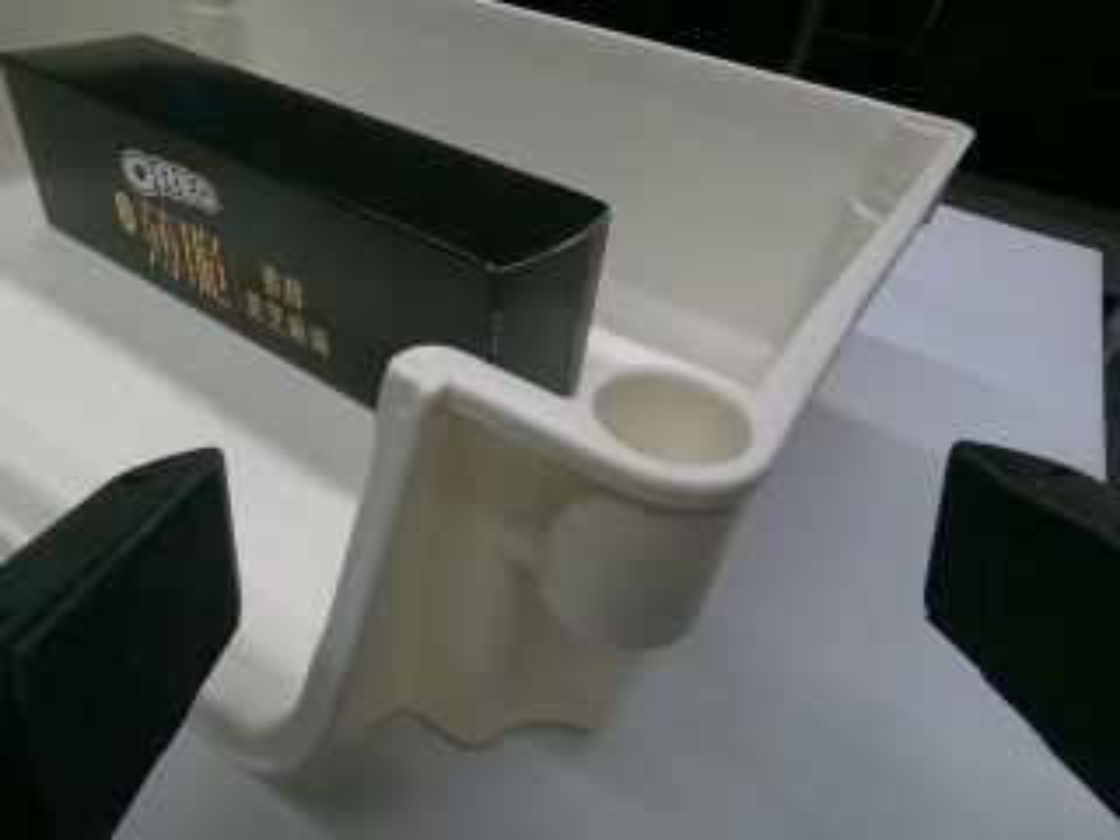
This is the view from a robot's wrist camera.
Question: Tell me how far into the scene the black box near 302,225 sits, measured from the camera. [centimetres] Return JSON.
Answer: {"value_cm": 17.8}

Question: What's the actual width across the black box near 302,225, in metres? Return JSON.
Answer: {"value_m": 0.069}

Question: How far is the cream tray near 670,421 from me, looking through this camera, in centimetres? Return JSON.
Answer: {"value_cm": 8.2}

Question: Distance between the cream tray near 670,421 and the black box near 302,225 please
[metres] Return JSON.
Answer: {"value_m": 0.126}

